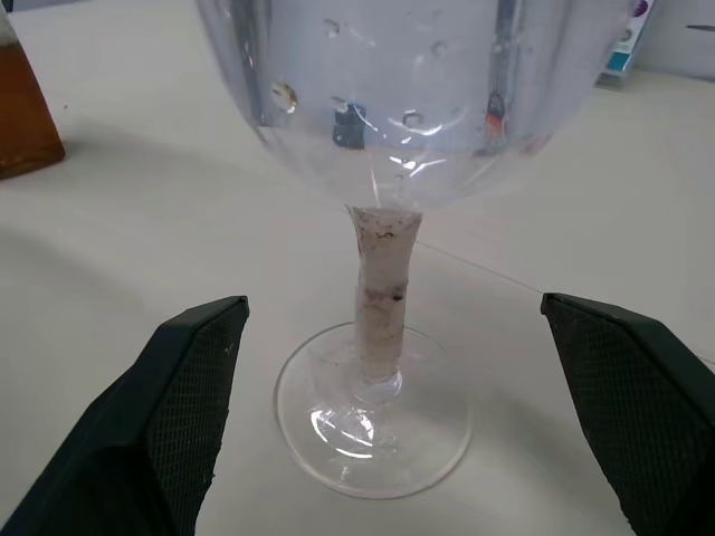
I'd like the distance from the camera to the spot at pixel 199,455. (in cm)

7.1

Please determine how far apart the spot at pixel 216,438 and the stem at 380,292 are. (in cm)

5.0

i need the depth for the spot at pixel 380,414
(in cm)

15.2

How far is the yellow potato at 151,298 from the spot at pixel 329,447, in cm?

Yellow potato not found.

